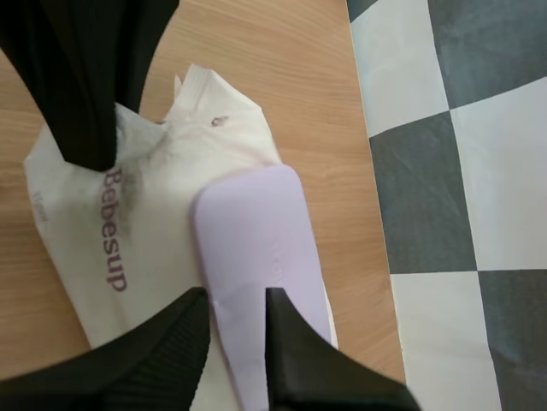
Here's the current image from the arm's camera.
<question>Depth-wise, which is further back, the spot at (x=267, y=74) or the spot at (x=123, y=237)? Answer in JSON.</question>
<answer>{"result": "spot at (x=267, y=74)"}</answer>
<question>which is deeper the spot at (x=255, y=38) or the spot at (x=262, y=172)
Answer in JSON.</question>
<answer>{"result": "spot at (x=255, y=38)"}</answer>
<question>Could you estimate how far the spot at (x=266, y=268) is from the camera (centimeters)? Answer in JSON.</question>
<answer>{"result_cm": 14.9}</answer>
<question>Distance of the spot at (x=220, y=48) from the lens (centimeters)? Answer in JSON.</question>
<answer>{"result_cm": 26.3}</answer>
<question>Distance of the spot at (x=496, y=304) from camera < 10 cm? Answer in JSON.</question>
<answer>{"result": false}</answer>
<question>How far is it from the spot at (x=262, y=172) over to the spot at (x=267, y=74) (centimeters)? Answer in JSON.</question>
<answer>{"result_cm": 17.3}</answer>
